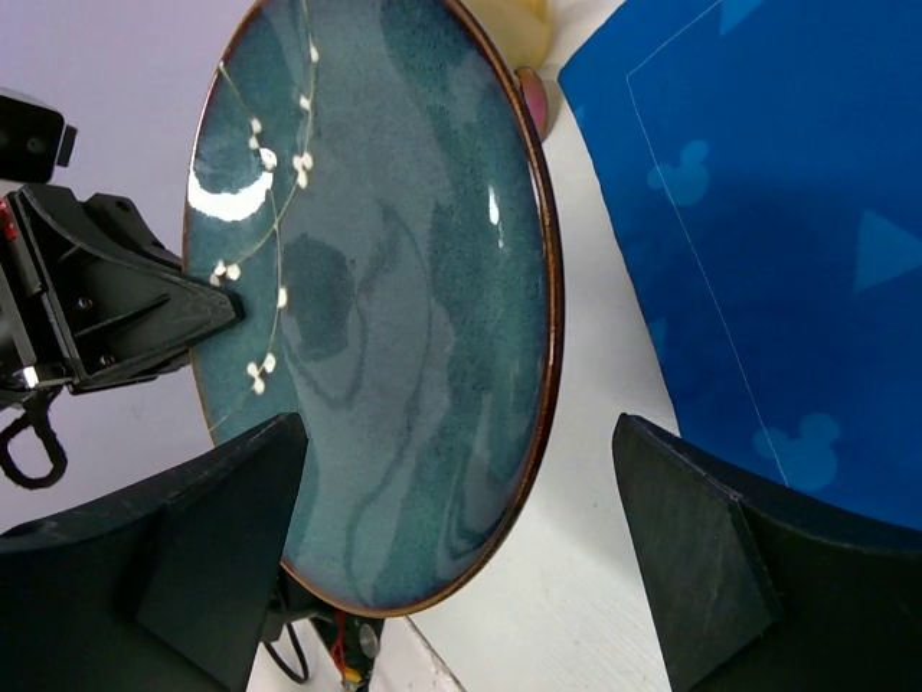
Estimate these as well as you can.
Should the plate at pixel (x=369, y=202) go left or right, in this view, to end up in line with the gripper? right
The plate at pixel (x=369, y=202) is where the blue placemat at pixel (x=751, y=129) has to end up. Which way does it move, left or right? left
The blue placemat at pixel (x=751, y=129) is fixed. To meet it, should the plate at pixel (x=369, y=202) go farther from the camera or closer to the camera? Reply with one of those two words. farther
